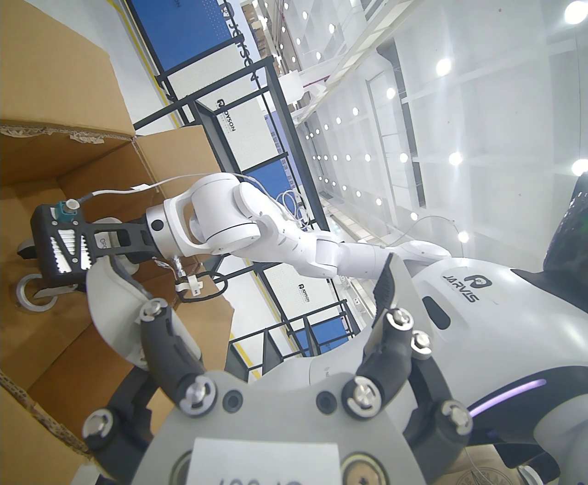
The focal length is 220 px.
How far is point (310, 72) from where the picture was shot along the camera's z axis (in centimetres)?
462.9

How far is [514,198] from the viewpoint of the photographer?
351.0 centimetres

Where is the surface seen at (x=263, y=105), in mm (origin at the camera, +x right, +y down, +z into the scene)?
(-231, -1838, 2821)

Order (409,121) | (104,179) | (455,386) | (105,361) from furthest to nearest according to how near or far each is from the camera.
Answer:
1. (409,121)
2. (104,179)
3. (455,386)
4. (105,361)

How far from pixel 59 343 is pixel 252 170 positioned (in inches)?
115.71

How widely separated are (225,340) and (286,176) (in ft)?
9.574

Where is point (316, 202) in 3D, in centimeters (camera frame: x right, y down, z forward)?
(16.7, -21.0, 105.2)

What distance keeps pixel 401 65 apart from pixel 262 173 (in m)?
3.887

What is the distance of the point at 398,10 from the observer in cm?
330.9

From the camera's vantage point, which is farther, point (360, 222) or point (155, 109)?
point (360, 222)

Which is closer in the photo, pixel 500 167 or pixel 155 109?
pixel 155 109

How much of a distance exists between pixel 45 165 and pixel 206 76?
3.022m

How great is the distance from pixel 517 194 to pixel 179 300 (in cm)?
530.5

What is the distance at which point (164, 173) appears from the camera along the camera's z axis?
1.189ft

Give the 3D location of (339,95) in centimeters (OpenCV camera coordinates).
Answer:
(149.5, -388.1, 553.7)

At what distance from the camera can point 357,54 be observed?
13.879 ft

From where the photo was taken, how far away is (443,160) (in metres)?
4.252

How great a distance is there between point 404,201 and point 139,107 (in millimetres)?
5536

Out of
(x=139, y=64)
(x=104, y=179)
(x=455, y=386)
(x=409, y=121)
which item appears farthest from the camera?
(x=409, y=121)

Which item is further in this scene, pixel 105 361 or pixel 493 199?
pixel 493 199

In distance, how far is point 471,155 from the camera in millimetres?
3859

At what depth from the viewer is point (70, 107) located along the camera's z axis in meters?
0.210

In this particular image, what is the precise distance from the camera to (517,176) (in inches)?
131.90
